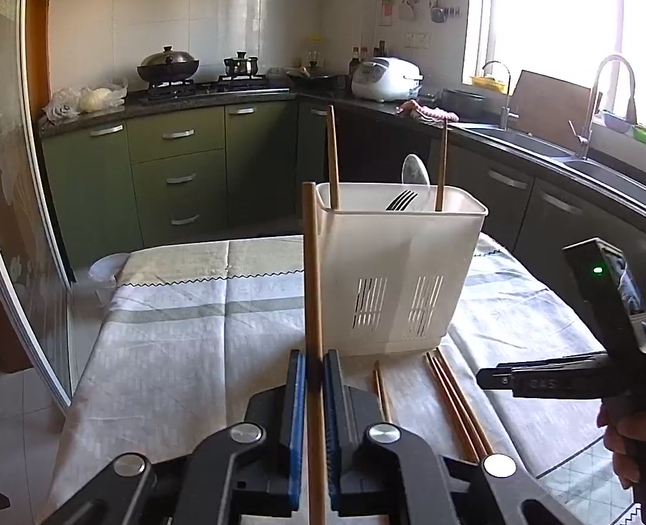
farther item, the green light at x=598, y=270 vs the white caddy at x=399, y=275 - The white caddy
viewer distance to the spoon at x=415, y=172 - 32.3 cm
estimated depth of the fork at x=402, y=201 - 32.4 cm
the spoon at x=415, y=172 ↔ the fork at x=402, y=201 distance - 3.0 cm
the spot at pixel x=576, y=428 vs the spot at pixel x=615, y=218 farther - The spot at pixel x=615, y=218
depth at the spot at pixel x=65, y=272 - 149.0 cm
